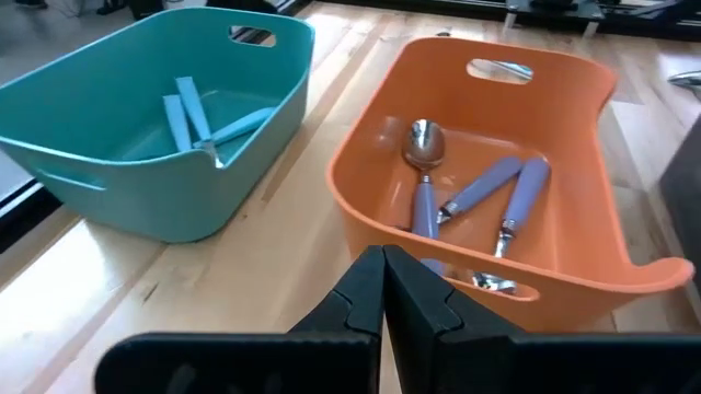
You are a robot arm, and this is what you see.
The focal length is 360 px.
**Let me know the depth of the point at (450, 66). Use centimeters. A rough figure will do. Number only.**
28

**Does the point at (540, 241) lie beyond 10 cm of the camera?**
Yes

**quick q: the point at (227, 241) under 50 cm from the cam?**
Yes

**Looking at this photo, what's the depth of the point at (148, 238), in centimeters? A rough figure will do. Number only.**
23

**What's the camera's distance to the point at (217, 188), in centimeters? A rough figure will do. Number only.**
21

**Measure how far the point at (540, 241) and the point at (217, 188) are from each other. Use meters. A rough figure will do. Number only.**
0.21

